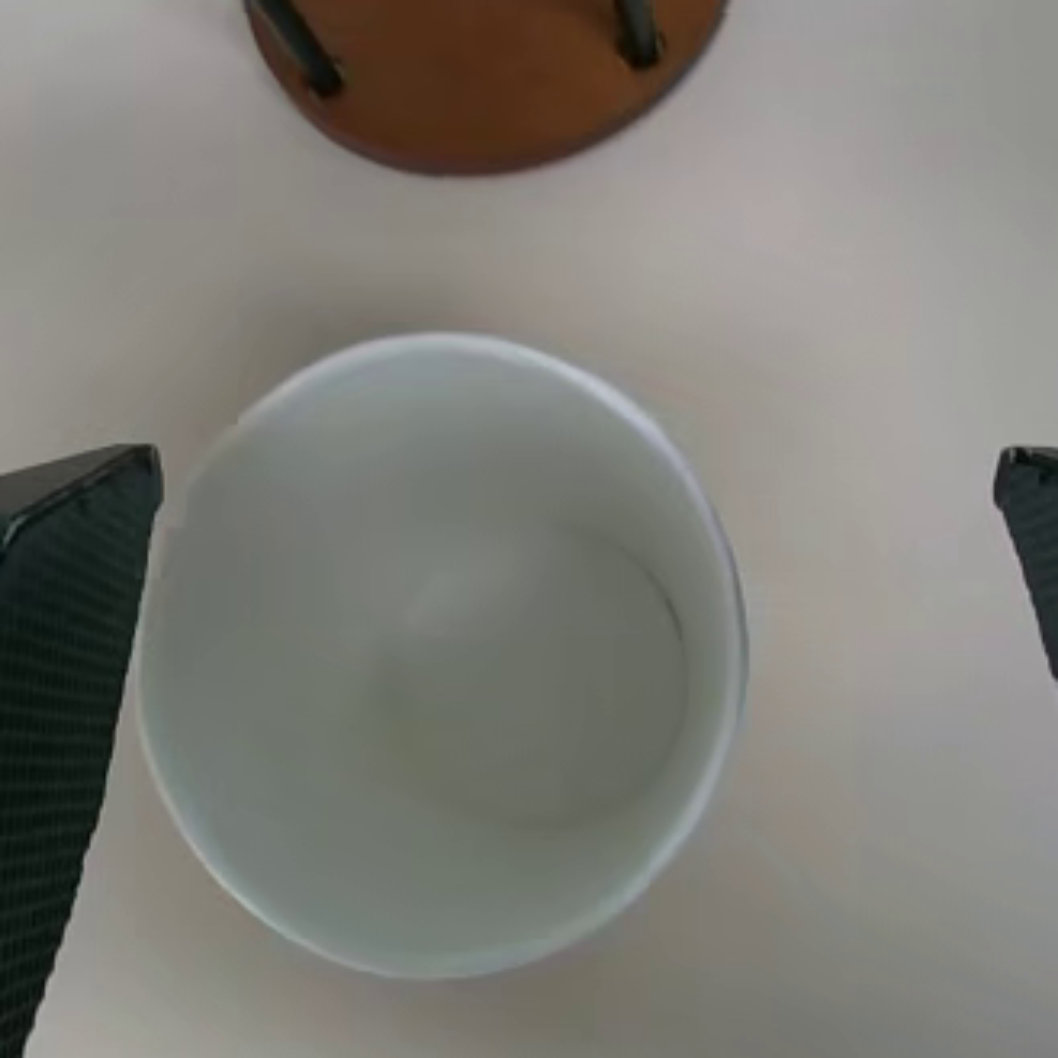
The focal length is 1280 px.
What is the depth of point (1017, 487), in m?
0.10
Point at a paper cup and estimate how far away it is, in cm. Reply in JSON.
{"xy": [438, 676], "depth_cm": 23.6}
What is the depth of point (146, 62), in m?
0.28
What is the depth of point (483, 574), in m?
0.24
